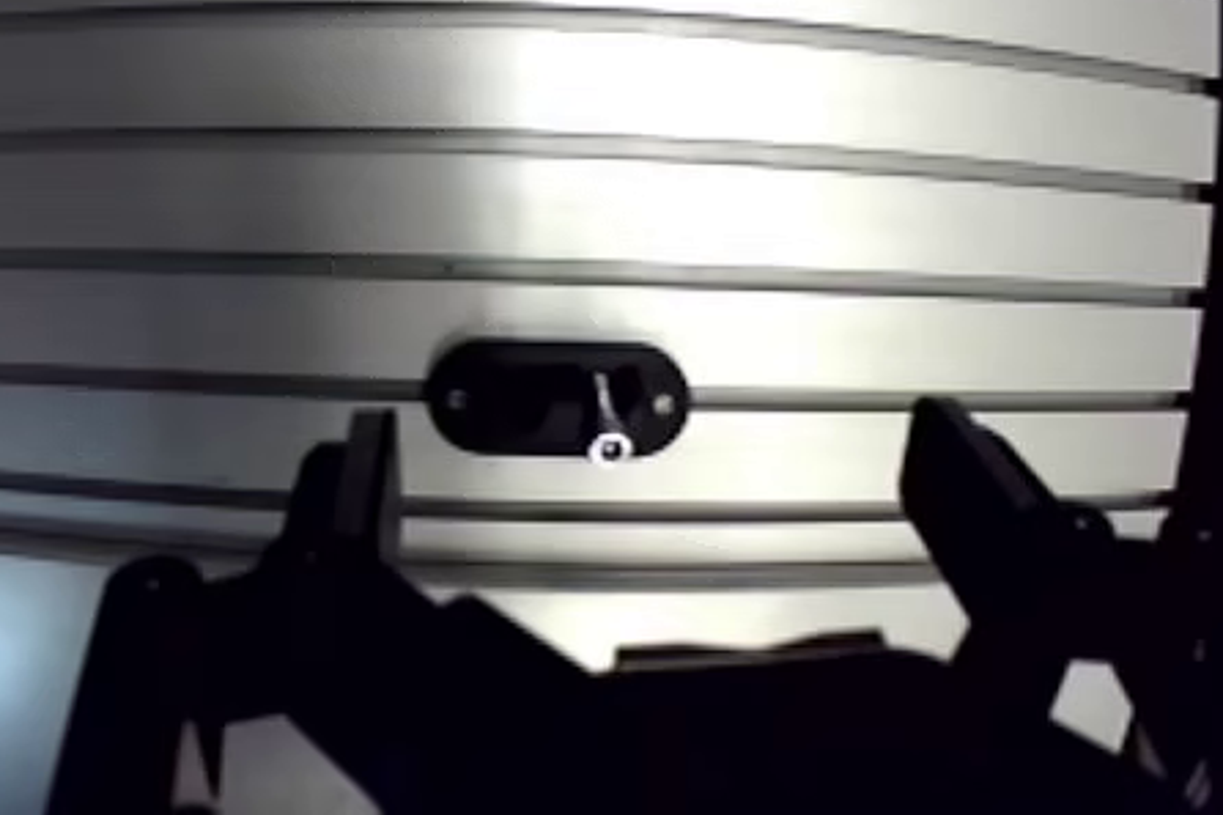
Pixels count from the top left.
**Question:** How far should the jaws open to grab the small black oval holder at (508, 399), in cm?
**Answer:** 4.5 centimeters

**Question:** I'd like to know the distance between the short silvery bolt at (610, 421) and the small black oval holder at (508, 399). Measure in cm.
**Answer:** 4.8 centimeters

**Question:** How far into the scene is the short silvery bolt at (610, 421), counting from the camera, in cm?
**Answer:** 37.9 centimeters

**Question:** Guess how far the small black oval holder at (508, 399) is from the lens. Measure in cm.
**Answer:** 41.0 centimeters

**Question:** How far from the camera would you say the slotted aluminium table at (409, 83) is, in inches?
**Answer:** 15.8 inches

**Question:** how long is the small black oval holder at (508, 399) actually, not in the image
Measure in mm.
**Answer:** 107 millimeters

